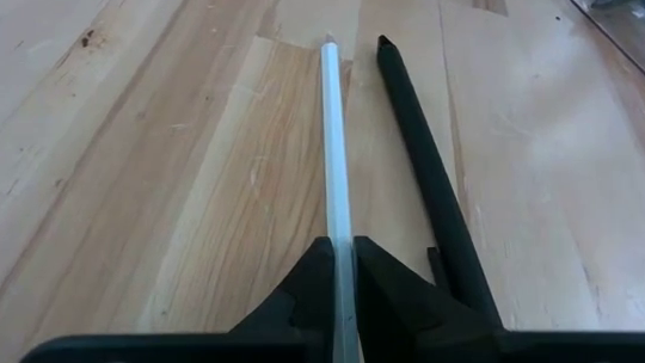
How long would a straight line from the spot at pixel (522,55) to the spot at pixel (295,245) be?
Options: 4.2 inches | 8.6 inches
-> 4.2 inches
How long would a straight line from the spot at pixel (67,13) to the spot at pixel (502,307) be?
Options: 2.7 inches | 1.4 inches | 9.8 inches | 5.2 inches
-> 5.2 inches
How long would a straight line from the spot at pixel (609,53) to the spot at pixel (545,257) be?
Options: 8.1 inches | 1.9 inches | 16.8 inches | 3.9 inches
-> 3.9 inches
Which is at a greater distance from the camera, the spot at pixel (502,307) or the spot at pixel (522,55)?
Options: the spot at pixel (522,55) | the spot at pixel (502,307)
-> the spot at pixel (522,55)
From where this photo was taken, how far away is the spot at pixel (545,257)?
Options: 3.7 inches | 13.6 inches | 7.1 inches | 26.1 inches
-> 3.7 inches
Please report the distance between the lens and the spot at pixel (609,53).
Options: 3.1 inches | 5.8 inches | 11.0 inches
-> 5.8 inches
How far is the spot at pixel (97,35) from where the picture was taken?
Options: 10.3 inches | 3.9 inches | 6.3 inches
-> 3.9 inches
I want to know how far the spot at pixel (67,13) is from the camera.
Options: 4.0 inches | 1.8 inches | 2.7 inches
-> 4.0 inches
